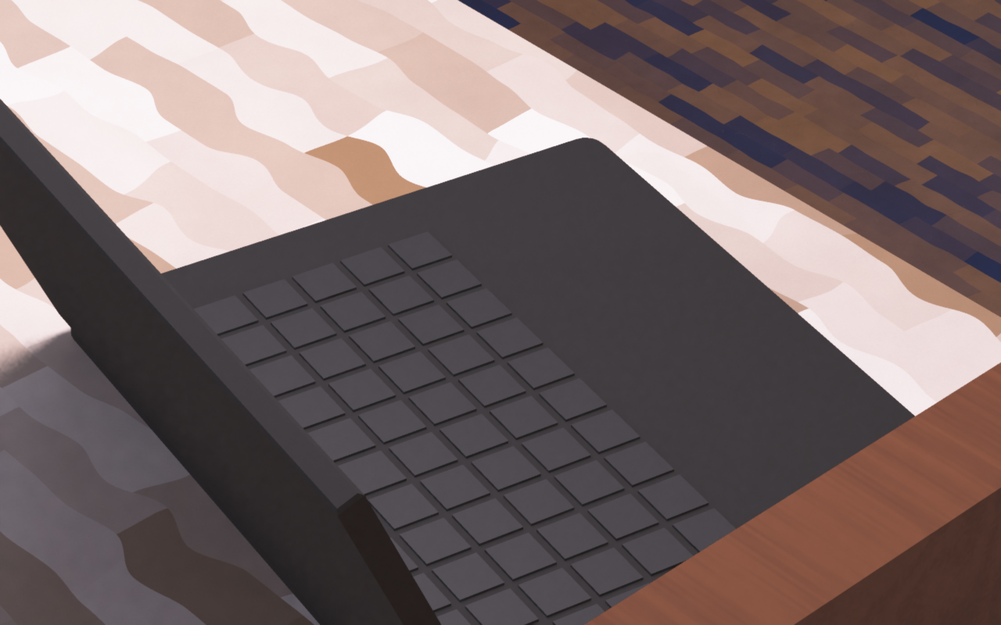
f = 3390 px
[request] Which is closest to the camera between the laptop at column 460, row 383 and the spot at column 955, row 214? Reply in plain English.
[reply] The nearer one is the laptop at column 460, row 383.
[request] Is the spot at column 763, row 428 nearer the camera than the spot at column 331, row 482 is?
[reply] nope
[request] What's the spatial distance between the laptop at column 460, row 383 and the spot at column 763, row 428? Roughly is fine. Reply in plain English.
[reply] It's about 10 cm.
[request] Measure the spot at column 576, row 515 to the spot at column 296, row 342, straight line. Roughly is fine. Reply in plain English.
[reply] Around 12 cm.
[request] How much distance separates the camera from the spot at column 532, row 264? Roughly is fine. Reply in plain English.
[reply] It's roughly 116 cm from the lens.
